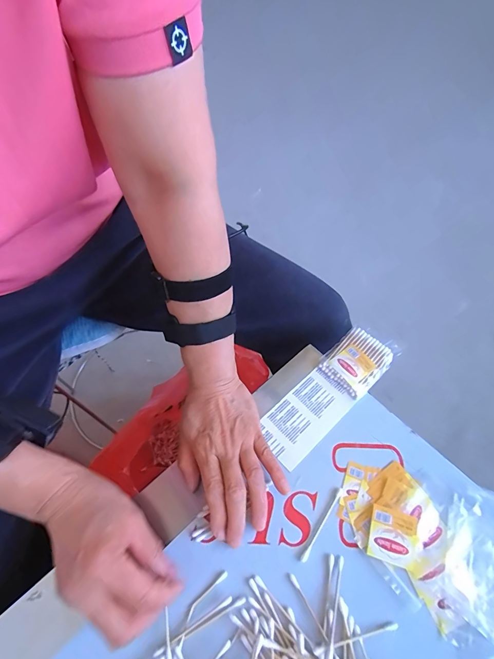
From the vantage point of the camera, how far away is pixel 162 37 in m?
0.18

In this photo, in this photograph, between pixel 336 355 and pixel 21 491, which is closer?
pixel 21 491

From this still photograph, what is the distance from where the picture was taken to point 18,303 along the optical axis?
0.39 metres

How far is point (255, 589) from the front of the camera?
0.949 feet

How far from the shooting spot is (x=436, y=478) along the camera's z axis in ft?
1.09

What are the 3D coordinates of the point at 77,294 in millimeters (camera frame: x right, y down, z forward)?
(-209, -43, 415)

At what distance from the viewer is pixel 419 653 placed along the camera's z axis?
265mm

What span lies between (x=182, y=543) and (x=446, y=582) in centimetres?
23.1

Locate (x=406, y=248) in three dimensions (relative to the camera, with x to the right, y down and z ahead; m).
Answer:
(0.789, -0.402, 1.660)

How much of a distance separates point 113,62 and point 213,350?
0.745ft

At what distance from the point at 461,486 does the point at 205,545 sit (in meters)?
0.25

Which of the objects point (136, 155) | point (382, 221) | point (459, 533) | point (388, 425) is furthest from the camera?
point (382, 221)

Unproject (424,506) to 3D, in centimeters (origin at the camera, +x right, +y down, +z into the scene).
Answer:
(16.5, 16.5, 31.3)

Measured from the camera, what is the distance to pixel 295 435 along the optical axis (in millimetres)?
361

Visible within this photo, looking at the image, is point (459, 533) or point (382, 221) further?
point (382, 221)

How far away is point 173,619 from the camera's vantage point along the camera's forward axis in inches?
11.07

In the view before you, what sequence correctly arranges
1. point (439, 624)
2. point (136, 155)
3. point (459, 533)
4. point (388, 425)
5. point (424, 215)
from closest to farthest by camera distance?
point (136, 155) → point (439, 624) → point (459, 533) → point (388, 425) → point (424, 215)

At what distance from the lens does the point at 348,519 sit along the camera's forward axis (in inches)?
12.44

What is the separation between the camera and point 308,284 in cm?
46.7

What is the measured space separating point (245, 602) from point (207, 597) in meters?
0.03

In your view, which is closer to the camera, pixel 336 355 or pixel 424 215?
pixel 336 355

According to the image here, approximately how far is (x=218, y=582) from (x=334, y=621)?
10.0cm

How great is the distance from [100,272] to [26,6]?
280 millimetres
